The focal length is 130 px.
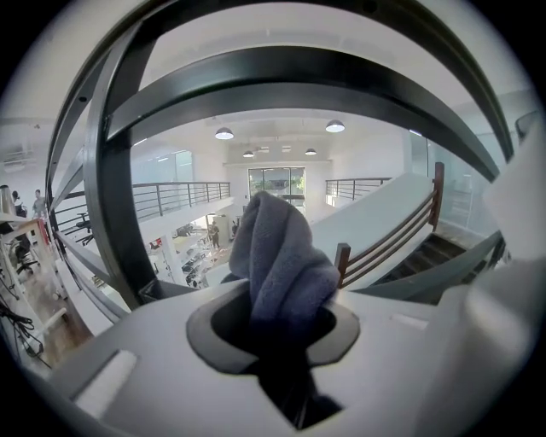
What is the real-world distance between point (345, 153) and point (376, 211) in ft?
13.885

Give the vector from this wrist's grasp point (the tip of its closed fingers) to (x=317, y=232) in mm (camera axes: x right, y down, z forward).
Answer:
(557, 121, 1397)

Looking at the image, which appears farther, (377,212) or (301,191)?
(301,191)

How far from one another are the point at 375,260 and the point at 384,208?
0.777m

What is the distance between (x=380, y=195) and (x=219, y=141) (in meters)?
6.336

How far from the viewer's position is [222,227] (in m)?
7.303

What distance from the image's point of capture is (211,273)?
1783 mm

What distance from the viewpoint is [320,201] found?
701.9cm

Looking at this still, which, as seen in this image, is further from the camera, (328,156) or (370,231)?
(328,156)

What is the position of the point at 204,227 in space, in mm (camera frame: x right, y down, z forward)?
(-4053, 564, 7367)

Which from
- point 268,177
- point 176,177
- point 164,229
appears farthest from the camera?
point 268,177

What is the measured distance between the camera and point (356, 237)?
1491 mm

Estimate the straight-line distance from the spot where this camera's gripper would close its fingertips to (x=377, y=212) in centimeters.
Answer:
187.7

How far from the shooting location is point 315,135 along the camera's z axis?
202.03 inches

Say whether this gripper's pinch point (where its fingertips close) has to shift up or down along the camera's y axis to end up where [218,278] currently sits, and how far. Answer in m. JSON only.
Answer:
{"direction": "down", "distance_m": 0.866}

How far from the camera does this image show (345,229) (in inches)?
57.90

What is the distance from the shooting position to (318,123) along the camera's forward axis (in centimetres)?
417.3

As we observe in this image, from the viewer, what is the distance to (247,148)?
6.101 meters

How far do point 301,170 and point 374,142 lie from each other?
420.6 centimetres

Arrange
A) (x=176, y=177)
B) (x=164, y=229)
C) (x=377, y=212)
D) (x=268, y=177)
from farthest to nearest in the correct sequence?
(x=268, y=177) → (x=176, y=177) → (x=164, y=229) → (x=377, y=212)

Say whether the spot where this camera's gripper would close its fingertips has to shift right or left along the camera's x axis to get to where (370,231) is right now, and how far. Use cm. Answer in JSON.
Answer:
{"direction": "right", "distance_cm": 130.8}

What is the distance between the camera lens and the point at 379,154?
8.672ft

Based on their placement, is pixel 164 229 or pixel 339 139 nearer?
pixel 164 229

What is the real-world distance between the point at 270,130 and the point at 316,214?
5.001 meters

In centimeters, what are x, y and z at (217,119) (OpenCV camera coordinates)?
(-193.8, -354.8, 381.0)

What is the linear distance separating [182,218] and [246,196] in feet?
13.549

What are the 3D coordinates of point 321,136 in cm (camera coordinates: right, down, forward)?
(230.9, -378.4, 516.2)
